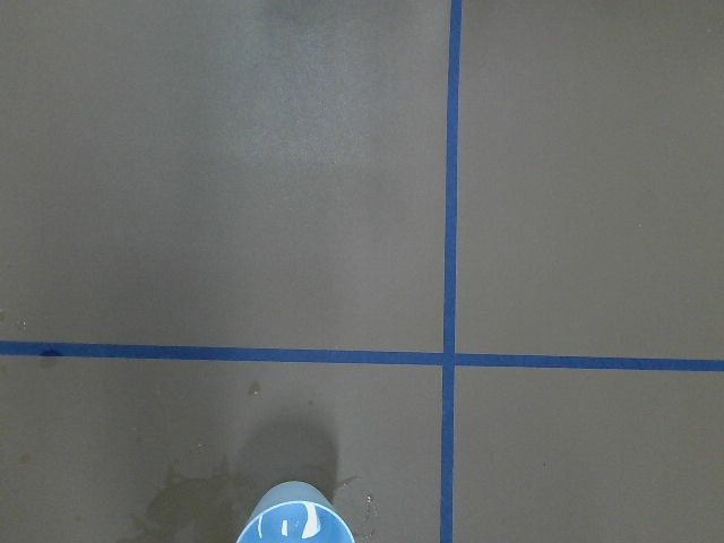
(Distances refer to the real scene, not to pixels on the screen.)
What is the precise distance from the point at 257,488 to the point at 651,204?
1.373 ft

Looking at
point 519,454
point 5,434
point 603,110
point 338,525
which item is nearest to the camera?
point 338,525

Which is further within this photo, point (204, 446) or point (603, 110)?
point (603, 110)

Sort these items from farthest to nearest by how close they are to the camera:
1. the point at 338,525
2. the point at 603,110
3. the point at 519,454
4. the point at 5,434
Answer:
the point at 603,110 → the point at 519,454 → the point at 5,434 → the point at 338,525

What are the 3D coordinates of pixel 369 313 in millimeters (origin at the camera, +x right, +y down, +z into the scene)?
(6, 36, 425)

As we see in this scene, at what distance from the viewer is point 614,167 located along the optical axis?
474mm

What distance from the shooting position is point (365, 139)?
0.441m

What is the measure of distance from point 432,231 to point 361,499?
22.3cm

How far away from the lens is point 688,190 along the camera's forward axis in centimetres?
48.3

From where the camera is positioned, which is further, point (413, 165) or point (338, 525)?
point (413, 165)

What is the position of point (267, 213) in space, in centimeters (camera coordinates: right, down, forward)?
(-7.7, -4.5, 42.1)

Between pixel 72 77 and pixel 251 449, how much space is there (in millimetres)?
323

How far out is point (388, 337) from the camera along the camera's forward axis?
0.425 meters

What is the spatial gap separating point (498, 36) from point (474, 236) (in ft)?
0.610

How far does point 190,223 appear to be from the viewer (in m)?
0.411

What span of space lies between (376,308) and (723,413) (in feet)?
1.075

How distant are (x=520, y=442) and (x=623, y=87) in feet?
1.104

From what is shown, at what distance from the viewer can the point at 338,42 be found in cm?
44.7

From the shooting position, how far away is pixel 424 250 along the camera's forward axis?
438 mm

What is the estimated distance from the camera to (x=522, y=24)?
47.6cm

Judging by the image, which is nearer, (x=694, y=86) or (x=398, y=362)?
(x=398, y=362)

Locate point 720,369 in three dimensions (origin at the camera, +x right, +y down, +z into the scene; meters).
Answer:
(0.322, 0.090, 0.468)

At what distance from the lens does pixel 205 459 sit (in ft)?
1.294
